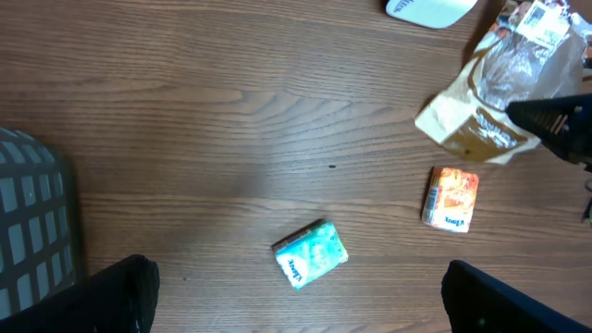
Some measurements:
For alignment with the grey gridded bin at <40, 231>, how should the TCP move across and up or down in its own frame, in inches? Move the gripper 8.0 inches to the left and 3.0 inches down.
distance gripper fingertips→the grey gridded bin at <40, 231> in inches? roughly 9.7 inches
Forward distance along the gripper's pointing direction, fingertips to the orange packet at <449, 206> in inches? Looks like 9.4 inches.
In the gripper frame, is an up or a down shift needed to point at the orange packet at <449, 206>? For pointing at the orange packet at <449, 206>, the required vertical shift in the gripper's own frame is down.
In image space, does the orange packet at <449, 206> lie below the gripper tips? No.
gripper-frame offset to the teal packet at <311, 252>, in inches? In gripper coordinates, the offset from the fingertips to the teal packet at <311, 252> is 0.6 inches to the right, 6.5 inches down and 7.6 inches forward.
